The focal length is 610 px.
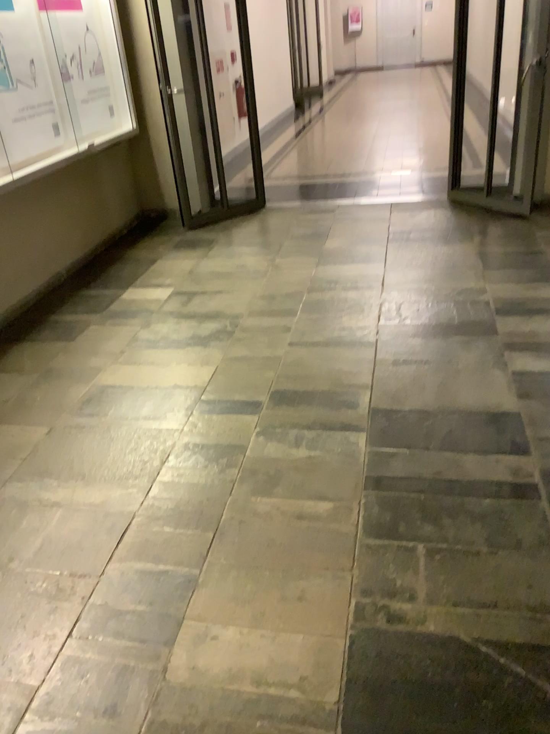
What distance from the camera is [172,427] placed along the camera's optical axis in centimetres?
255

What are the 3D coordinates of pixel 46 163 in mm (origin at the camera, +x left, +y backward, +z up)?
(1471, -3928, 1261)

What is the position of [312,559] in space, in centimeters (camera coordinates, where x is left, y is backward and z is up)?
(-12, -184, -60)

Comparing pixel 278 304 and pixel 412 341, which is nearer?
pixel 412 341

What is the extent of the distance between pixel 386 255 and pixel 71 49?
2608 millimetres

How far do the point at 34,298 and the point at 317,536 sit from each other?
9.08 ft

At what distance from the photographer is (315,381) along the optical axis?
2760 mm

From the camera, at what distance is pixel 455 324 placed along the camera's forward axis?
3139 mm

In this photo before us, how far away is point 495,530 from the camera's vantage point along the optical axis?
186 centimetres

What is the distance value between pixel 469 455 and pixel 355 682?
973 millimetres

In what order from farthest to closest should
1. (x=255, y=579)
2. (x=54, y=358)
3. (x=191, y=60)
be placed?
(x=191, y=60) → (x=54, y=358) → (x=255, y=579)

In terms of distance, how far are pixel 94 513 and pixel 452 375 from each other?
5.24 feet

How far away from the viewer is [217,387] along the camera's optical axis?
281cm

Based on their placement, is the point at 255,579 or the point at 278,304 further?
the point at 278,304

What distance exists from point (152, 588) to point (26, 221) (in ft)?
9.19

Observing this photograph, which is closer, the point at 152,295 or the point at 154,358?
the point at 154,358

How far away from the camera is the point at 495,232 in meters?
4.35

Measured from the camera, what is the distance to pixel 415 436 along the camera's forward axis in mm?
2326

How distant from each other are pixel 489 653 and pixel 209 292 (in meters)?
2.78

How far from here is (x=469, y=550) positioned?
71.2 inches

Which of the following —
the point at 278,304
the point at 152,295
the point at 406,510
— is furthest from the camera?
the point at 152,295

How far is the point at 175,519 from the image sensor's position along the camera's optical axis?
6.72ft

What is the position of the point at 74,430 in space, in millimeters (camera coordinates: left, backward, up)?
(850, -2598, -303)
